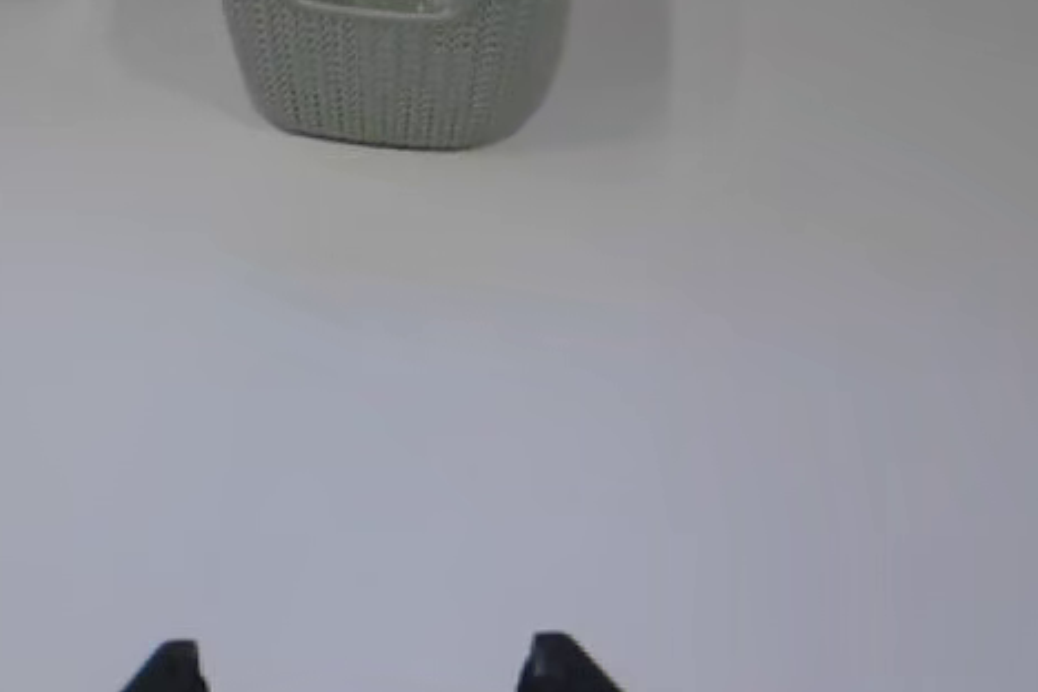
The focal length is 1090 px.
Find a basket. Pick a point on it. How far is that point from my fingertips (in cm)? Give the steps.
Where the fingertips would meet: pixel (356, 667), depth ≈ 12.1 cm
Basket: pixel (403, 45), depth ≈ 44.5 cm
Ahead = object depth - fingertip depth = 44.5 - 12.1 = 32.4 cm
Right of the fingertips ≈ 1.6 cm
Down from the fingertips ≈ -18.5 cm
Straight-line distance = √(ahead² + right² + down²) = √(32.4² + 1.6² + (-18.5)²) = 37.3 cm
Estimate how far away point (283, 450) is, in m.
0.404
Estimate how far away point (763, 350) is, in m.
0.434
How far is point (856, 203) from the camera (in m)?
0.482
